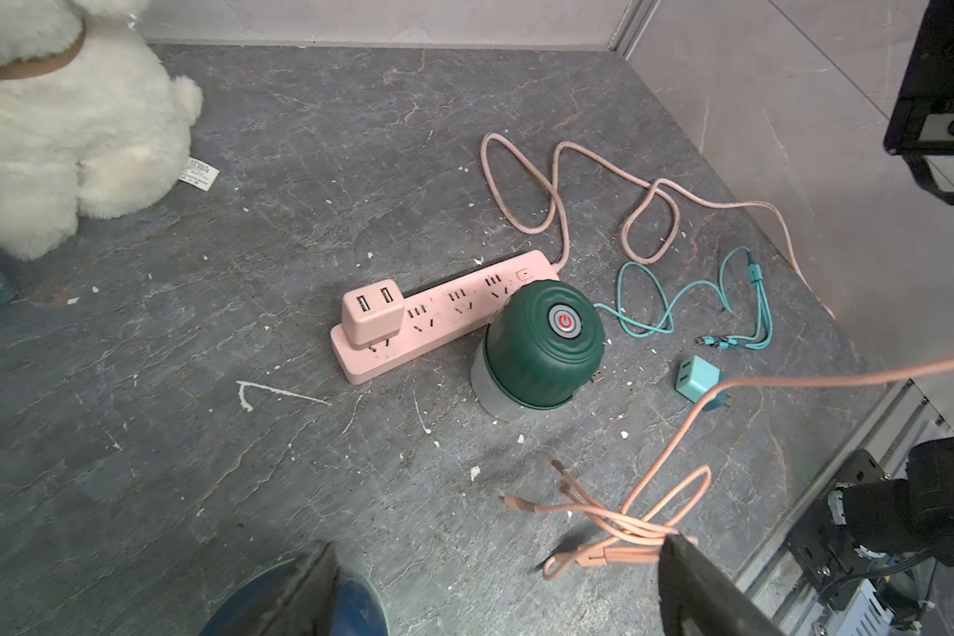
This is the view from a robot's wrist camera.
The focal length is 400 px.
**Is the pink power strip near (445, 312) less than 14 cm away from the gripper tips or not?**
nope

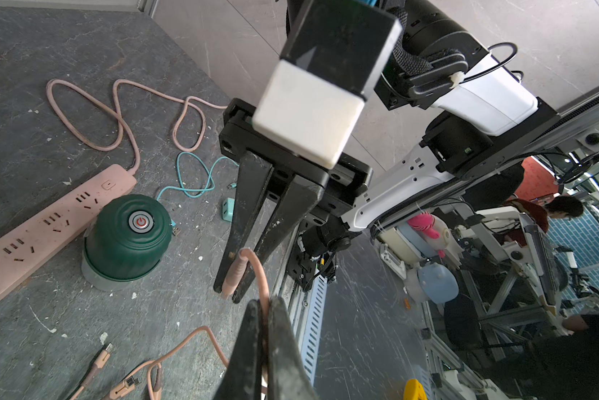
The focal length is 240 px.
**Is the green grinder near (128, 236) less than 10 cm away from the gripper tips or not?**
nope

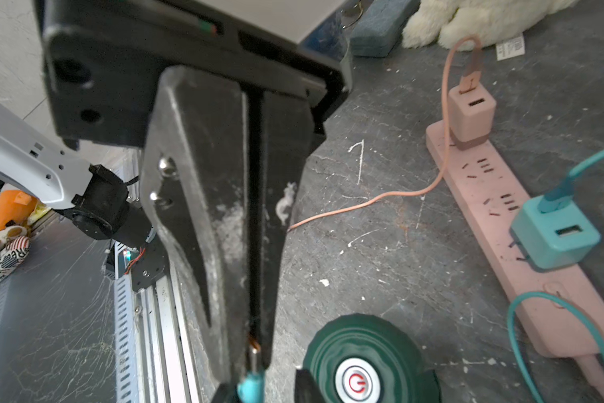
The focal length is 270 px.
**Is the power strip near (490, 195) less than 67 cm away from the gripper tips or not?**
yep

